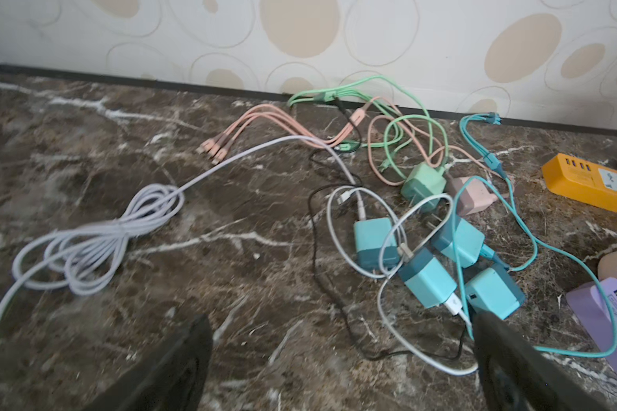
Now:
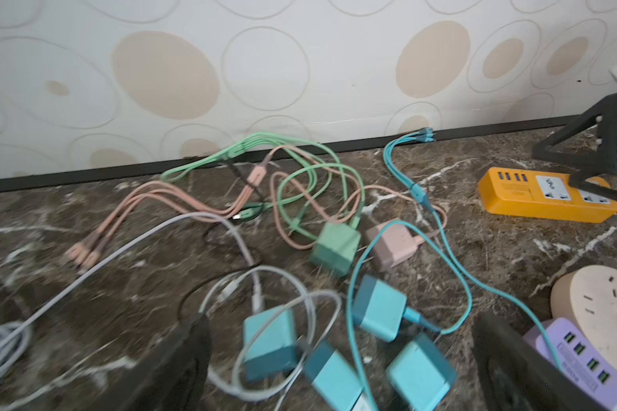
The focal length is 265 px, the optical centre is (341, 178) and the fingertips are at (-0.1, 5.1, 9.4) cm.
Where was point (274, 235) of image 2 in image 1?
[367, 170]
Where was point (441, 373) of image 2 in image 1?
[513, 294]
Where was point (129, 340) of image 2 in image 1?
[256, 221]
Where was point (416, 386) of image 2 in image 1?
[493, 298]
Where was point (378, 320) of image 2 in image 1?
[462, 247]
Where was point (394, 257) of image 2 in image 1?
[475, 204]
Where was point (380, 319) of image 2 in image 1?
[464, 246]
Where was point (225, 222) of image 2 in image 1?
[329, 149]
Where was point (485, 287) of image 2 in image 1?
[546, 246]
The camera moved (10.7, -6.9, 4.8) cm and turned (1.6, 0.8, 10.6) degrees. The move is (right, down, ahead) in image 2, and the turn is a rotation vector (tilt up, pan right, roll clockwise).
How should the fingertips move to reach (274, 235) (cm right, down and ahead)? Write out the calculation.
In image 1: (367, 170)
Lens distortion: small
Without the rotation = (367, 170) rotated by (-1.6, -0.8, -10.6) degrees = (362, 173)
Disparity in x = 362 − 274 = 88 px
Pixels from centre = 362 − 341 = 21 px
Depth = (focal length × move right − pixels from centre × move ahead) ÷ disparity = (265 × 10.7 − 21 × 4.8) ÷ 88 = (2835.5 − 100.8) ÷ 88 = 2734.7 ÷ 88 = 31.1 cm
Right of the camera ≈ -7.8 cm
Down from the camera ≈ 6.3 cm
Offset = (right, down, depth) − fingertips = (-7.8, 6.3, 31.1) − (-0.1, 5.1, 9.4) = (-7.7, 1.2, 21.7) cm
Is that point where the fingertips would close? no
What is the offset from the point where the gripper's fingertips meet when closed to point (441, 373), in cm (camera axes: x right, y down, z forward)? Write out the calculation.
In image 1: (513, 294)
Lens distortion: small
Without the rotation = (513, 294) rotated by (-1.6, -0.8, -10.6) degrees = (529, 268)
Disparity in y = 268 − 373 = -105 px
Pixels from centre = 268 − 178 = 90 px
Depth = (focal length × move down − pixels from centre × move ahead) ÷ disparity = (265 × (-6.9) − 90 × 4.8) ÷ (-105) = (-1828.5 − 432) ÷ (-105) = -2260.5 ÷ (-105) = 21.5 cm
Right of the camera ≈ 8.1 cm
Down from the camera ≈ 14.9 cm
Offset = (right, down, depth) − fingertips = (8.1, 14.9, 21.5) − (-0.1, 5.1, 9.4) = (8.2, 9.8, 12.1) cm
Is that point where the fingertips would close? no
